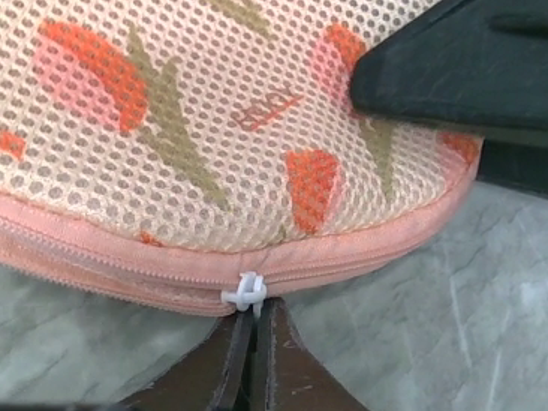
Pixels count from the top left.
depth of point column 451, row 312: 7.7 in
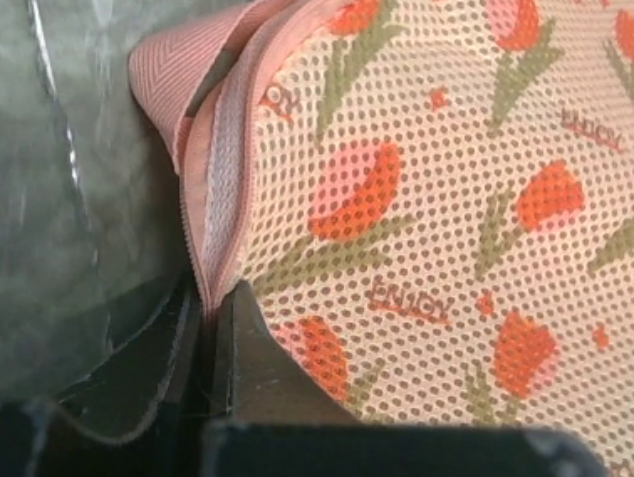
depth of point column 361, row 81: 6.3 in
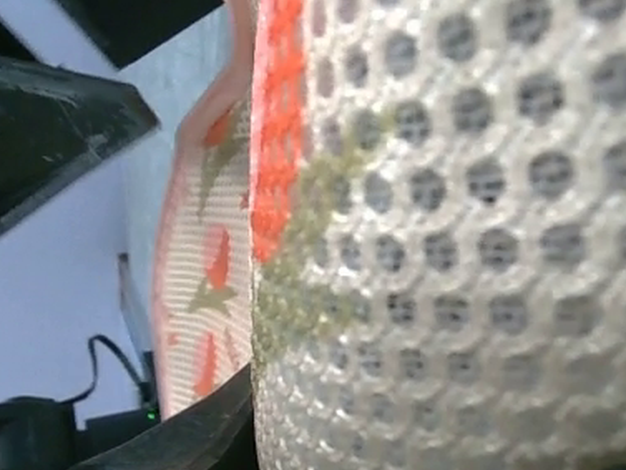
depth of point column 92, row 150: 6.7 in
